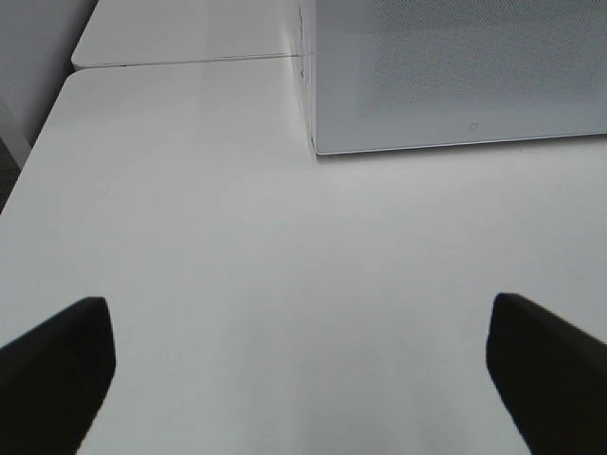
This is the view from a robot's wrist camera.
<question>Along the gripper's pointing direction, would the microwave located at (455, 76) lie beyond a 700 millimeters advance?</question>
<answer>no</answer>
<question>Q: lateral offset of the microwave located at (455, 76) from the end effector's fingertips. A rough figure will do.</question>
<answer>right by 0.16 meters</answer>
